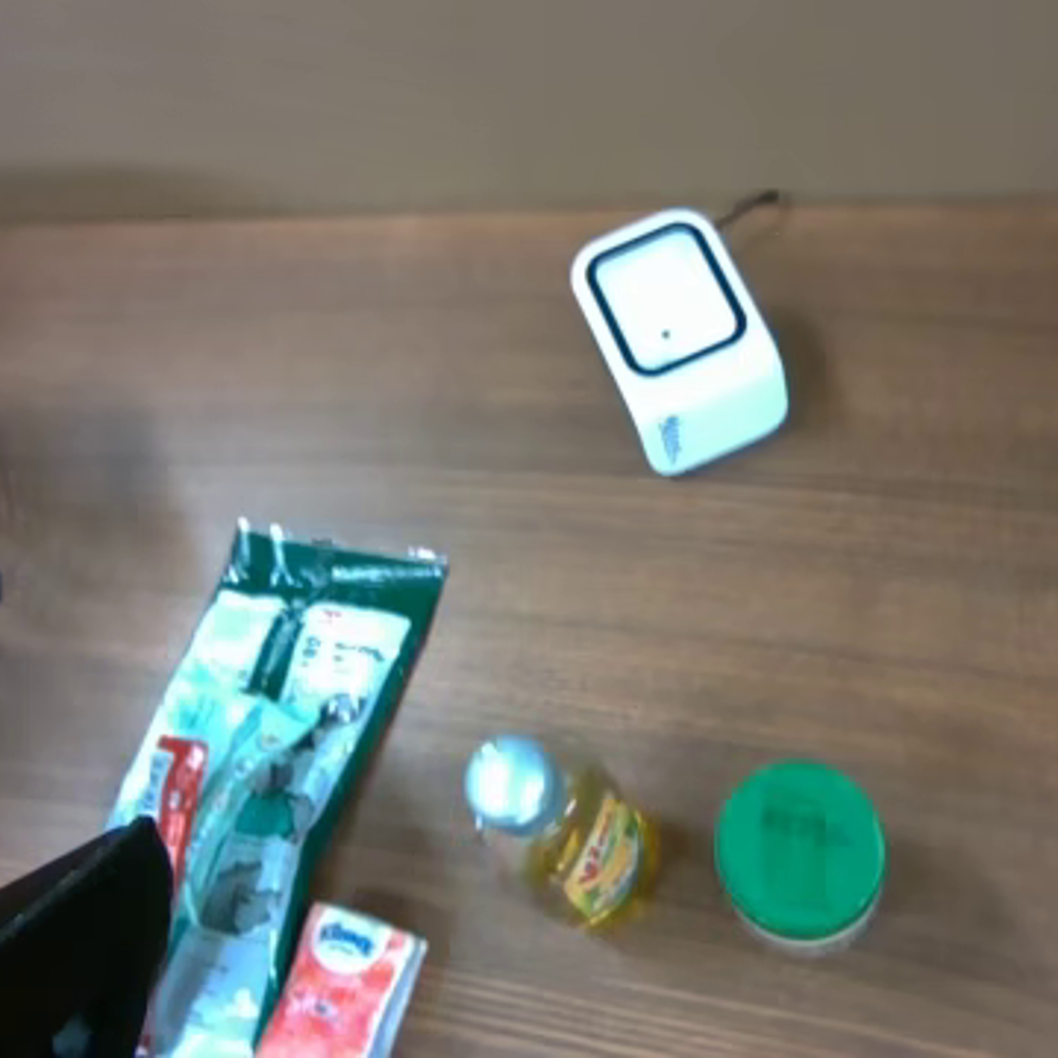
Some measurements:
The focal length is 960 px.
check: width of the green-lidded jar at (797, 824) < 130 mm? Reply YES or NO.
YES.
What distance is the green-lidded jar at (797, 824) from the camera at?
Approximately 374 mm.
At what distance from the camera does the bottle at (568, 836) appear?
Approximately 347 mm.
